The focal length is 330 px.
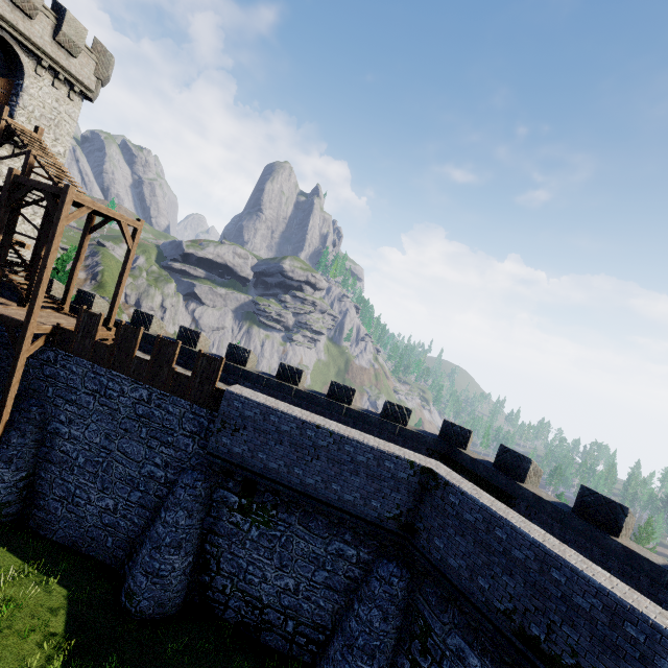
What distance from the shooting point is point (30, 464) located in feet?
48.4

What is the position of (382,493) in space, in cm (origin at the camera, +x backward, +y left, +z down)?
(-1189, -173, 567)

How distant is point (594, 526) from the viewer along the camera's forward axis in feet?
36.1

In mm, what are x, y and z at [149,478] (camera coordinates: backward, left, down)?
(-14086, 7769, 6097)

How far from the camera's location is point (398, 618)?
37.0 ft

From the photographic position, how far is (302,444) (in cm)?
1246

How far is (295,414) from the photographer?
41.2 feet

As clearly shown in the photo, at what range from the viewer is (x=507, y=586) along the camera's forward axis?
897cm

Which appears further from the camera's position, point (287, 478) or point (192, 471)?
point (192, 471)

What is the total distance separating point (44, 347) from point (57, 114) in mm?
16400

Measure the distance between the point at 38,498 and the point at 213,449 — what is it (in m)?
9.26

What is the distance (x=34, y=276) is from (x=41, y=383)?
5.38 metres

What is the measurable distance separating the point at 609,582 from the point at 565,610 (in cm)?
120

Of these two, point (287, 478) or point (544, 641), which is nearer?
point (544, 641)

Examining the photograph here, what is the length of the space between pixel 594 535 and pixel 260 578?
1199cm

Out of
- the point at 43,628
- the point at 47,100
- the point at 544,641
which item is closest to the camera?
the point at 544,641

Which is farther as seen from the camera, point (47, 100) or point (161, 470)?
point (47, 100)

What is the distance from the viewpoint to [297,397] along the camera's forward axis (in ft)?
54.8

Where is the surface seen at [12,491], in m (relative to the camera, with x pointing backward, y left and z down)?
(-14.27, 13.76, 6.71)

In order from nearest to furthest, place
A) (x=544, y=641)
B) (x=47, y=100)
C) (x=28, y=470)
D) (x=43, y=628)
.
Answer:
(x=544, y=641) < (x=43, y=628) < (x=28, y=470) < (x=47, y=100)

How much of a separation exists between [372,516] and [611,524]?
7.71 m

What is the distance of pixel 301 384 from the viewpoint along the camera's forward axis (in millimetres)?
17312

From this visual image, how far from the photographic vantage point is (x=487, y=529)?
381 inches
